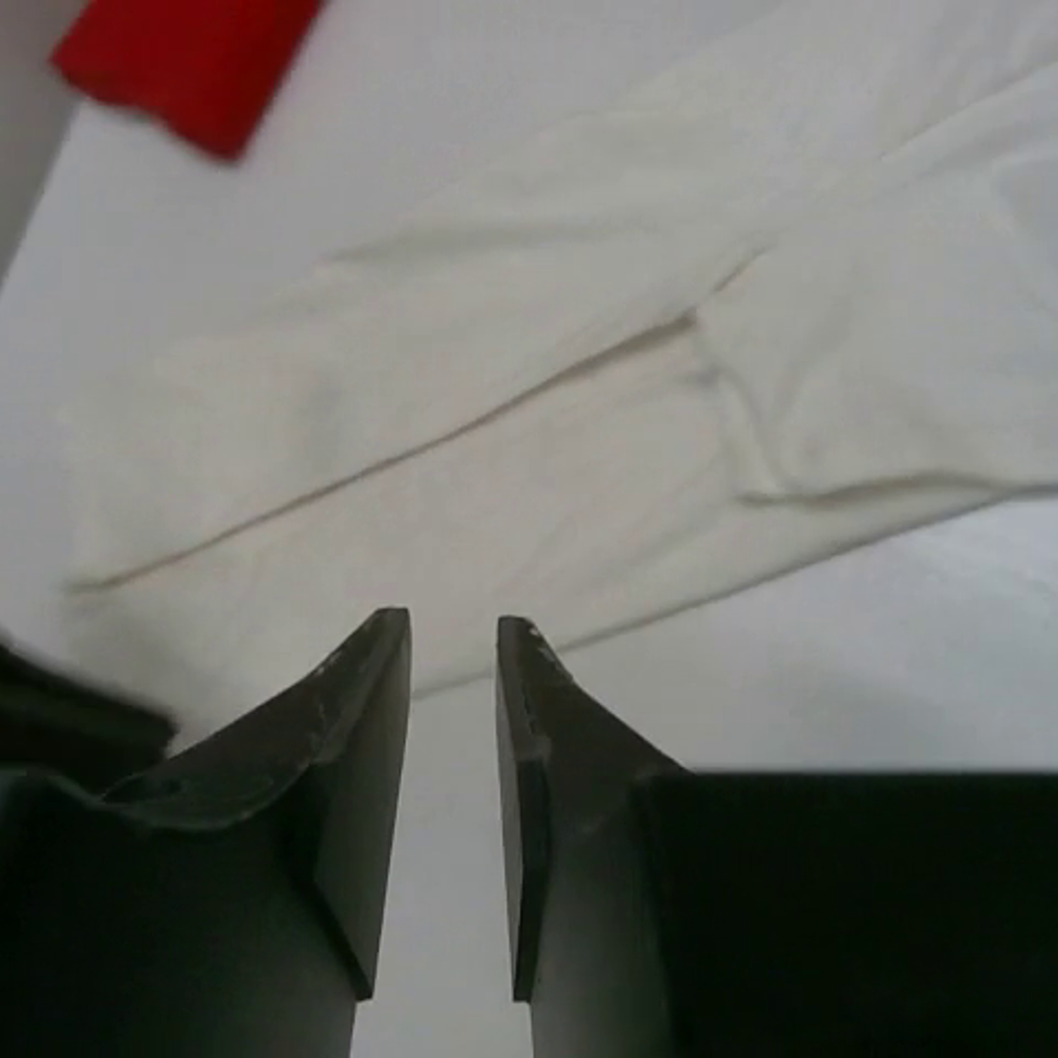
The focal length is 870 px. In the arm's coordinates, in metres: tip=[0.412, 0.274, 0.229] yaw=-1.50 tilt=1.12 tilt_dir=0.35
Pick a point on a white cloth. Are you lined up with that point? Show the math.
White cloth: at (816, 298)
Spot straight below the gripper: (733, 664)
Gap right in the image ≈ 0.038 m
Gap up in the image ≈ 0.139 m
Image right, in the arm's axes = (cos(yaw), sin(yaw)) = (cos(-1.50), sin(-1.50)) = (0.071, -0.997)
Image up, in the arm's axes = (-sin(yaw), cos(yaw)) = (0.997, 0.071)
Move = gap right * image right + gap up * image up = 0.038 * (0.071, -0.997) + 0.139 * (0.997, 0.071) = (0.141, -0.028) m
New position = tip + move = (0.412, 0.274) + (0.141, -0.028) = (0.553, 0.246) m
Length of the move = sqrt(0.141^2 + (-0.028)^2) = 0.144 m
Lined up (within 0.02 m)? 0.144 >= 0.02, so no
